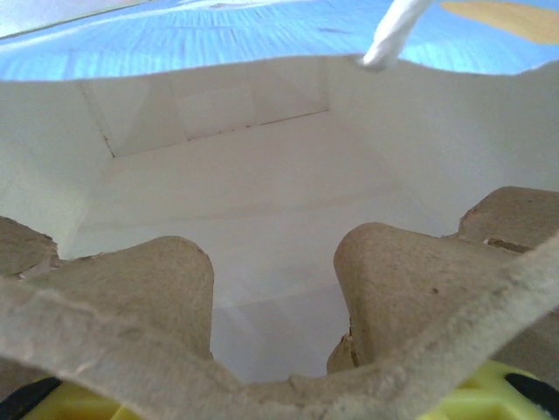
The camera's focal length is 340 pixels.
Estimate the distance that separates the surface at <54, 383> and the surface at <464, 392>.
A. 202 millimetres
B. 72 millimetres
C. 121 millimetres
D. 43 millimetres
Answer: B. 72 millimetres
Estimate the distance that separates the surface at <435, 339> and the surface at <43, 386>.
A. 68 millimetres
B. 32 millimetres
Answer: A. 68 millimetres
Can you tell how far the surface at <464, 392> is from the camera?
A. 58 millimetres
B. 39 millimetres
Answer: A. 58 millimetres
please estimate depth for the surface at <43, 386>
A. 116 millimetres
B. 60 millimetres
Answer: B. 60 millimetres
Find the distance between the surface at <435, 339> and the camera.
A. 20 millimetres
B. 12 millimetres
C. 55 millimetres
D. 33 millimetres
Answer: C. 55 millimetres
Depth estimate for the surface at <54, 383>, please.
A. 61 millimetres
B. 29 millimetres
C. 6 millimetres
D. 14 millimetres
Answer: A. 61 millimetres
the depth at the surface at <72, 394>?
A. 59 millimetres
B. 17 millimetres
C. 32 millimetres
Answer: A. 59 millimetres
